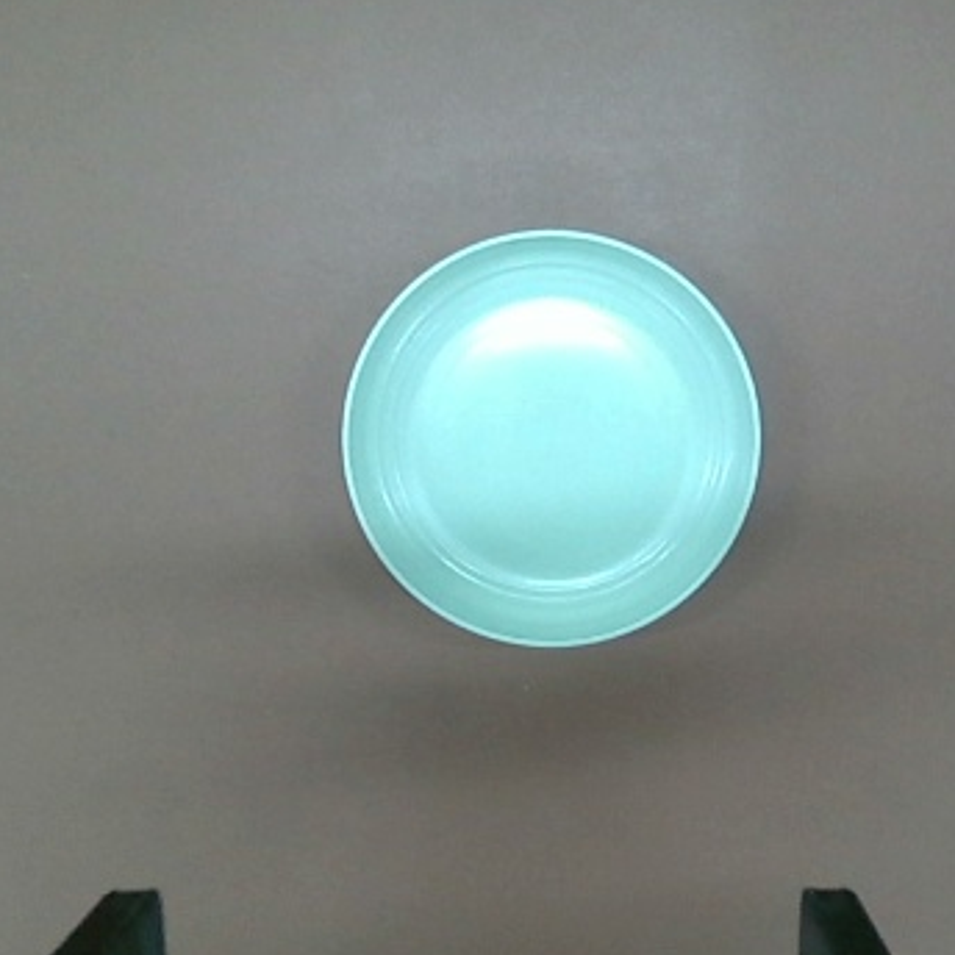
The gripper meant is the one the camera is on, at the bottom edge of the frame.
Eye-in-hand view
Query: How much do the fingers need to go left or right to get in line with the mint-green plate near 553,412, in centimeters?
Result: 1.0 cm to the right
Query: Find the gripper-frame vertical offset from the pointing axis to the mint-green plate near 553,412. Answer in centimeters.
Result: 7.6 cm up
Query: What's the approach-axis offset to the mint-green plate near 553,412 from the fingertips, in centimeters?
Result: Roughly 37.0 cm
